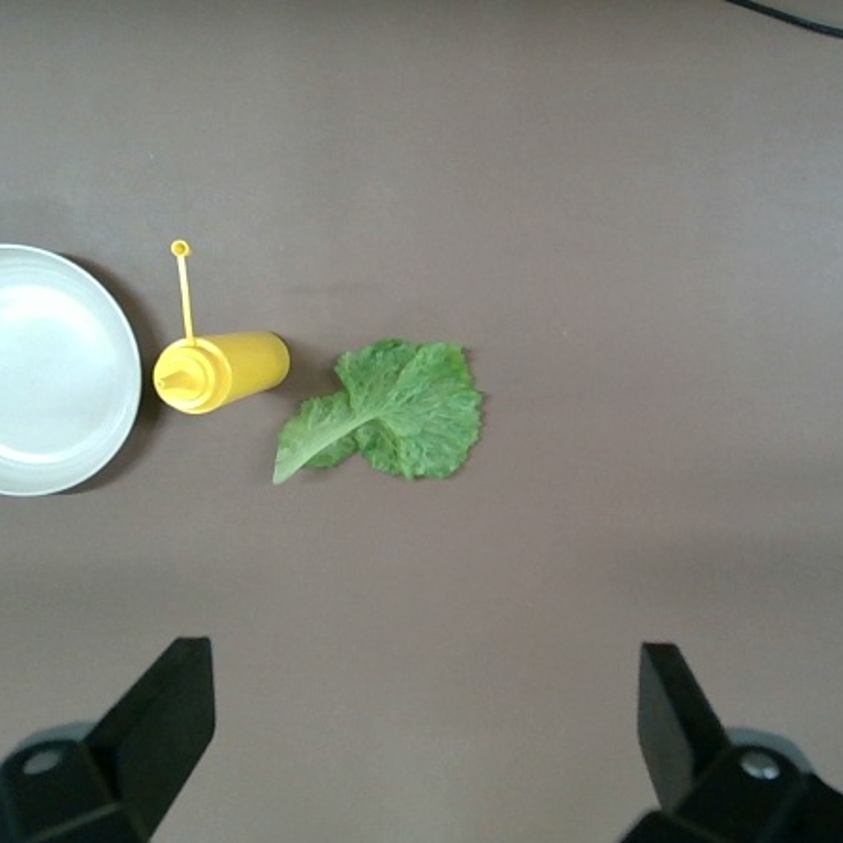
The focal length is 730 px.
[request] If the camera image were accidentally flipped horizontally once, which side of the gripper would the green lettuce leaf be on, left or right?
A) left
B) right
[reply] B
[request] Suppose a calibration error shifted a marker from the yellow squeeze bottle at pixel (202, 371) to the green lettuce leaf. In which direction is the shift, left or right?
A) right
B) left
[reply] A
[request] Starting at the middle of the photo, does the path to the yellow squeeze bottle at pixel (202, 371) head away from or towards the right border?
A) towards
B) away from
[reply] B
